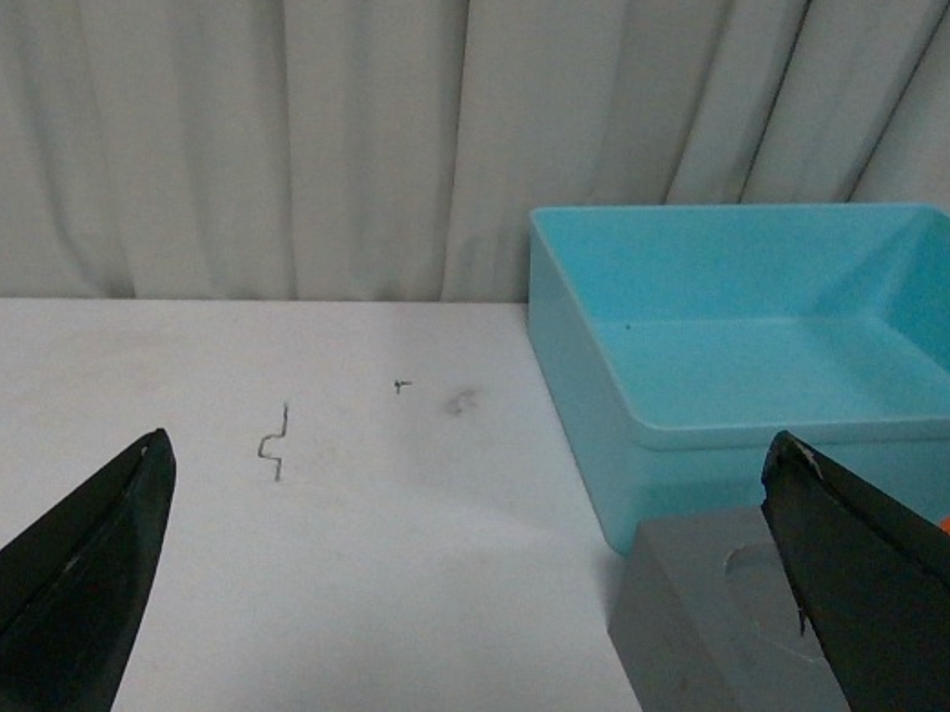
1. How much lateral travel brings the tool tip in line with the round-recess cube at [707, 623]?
4.4 inches right
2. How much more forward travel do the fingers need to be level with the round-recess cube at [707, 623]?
3.6 inches
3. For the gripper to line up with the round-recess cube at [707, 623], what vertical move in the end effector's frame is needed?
6.9 inches down
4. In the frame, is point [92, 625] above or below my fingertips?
below
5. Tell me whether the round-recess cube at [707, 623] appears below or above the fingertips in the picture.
below
